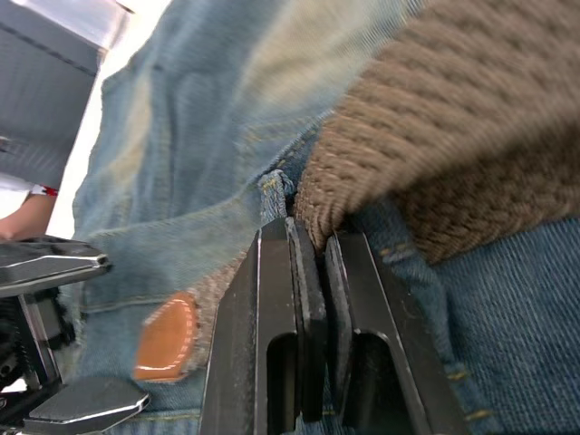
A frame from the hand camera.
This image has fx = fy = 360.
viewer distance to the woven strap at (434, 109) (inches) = 2.5
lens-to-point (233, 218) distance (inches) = 5.3
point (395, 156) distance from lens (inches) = 2.7
